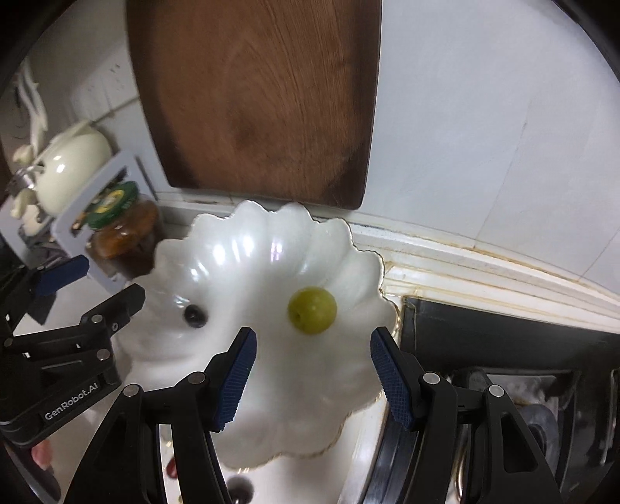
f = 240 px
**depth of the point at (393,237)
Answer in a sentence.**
Its depth is about 0.284 m.

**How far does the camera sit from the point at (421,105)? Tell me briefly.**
About 0.160 m from the camera.

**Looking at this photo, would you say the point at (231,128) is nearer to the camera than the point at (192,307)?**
Yes

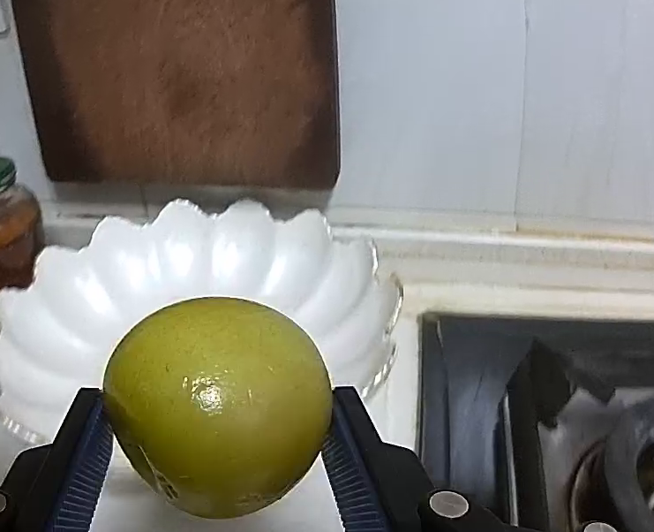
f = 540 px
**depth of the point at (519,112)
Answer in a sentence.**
Its depth is about 0.404 m.

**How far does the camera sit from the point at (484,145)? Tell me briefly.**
About 0.424 m from the camera.

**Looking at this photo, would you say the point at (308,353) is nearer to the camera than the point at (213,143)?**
Yes

